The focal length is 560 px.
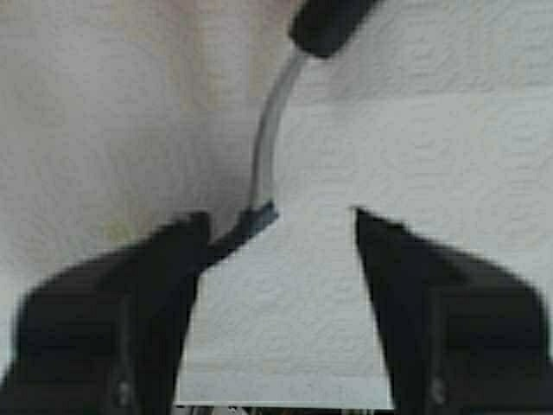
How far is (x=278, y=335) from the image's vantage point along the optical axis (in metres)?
0.23

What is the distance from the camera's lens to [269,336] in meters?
0.24
